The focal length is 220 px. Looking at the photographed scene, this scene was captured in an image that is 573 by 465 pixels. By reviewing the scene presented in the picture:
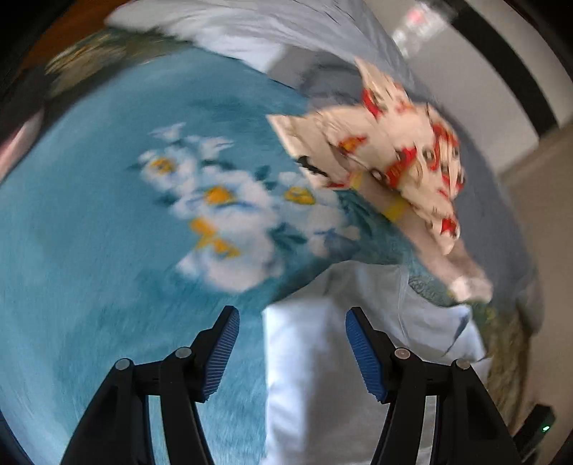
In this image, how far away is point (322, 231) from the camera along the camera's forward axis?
196mm

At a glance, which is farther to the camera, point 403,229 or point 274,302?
point 403,229

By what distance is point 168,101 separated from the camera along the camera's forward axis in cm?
18.6

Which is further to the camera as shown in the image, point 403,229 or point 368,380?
point 403,229

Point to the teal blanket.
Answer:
[90, 250]

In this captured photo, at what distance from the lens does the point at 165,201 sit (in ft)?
0.500

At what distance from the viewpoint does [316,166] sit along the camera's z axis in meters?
0.214

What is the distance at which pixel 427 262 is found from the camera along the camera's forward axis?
0.774ft

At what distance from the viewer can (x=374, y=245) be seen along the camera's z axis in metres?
0.215

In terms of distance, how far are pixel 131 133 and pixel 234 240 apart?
0.165 metres

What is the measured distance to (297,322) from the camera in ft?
0.474

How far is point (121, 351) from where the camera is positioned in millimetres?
102

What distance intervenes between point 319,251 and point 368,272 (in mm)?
46

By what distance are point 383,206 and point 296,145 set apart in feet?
0.382

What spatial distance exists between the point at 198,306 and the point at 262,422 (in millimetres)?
94

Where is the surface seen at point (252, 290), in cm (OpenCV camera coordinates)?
(-2.7, 2.8, 15.4)

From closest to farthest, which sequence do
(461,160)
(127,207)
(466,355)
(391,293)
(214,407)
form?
(214,407)
(127,207)
(391,293)
(466,355)
(461,160)

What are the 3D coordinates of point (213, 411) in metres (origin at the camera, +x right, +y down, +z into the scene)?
(-0.051, 0.106, 0.111)
